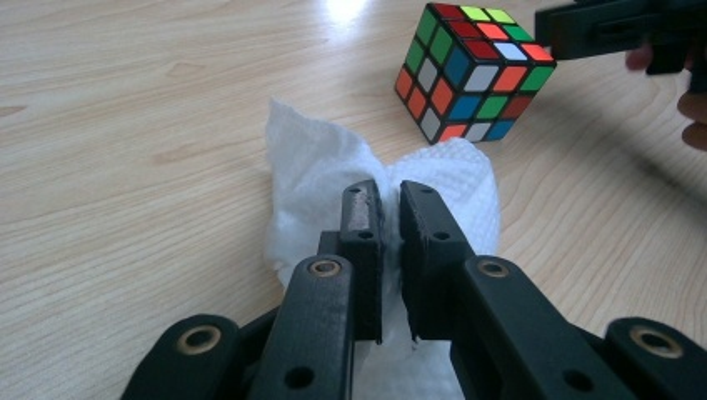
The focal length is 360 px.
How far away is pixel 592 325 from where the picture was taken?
0.537ft

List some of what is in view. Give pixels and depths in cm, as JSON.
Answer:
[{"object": "scrambled puzzle cube", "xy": [471, 70], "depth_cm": 17.3}, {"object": "crumpled white wipe", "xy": [334, 177], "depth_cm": 10.8}]

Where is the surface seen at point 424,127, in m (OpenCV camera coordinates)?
(0.042, -0.043, 0.214)

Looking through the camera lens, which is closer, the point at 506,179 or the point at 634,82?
the point at 506,179

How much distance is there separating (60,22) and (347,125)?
170 mm

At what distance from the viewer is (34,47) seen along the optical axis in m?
0.184

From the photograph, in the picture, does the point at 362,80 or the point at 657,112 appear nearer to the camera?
the point at 362,80

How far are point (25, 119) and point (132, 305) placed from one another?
104mm

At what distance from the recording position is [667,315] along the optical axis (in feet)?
0.585

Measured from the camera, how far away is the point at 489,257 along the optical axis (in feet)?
0.242

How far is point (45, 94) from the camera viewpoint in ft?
0.551

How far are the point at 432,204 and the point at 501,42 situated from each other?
13.6 cm

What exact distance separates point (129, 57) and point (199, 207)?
0.358ft

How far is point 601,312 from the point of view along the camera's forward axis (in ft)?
0.555

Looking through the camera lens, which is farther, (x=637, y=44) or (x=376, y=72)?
(x=376, y=72)

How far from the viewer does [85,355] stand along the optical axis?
11.1 centimetres

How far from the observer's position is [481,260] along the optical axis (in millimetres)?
71

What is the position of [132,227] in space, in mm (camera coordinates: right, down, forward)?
(-86, 10, 139)
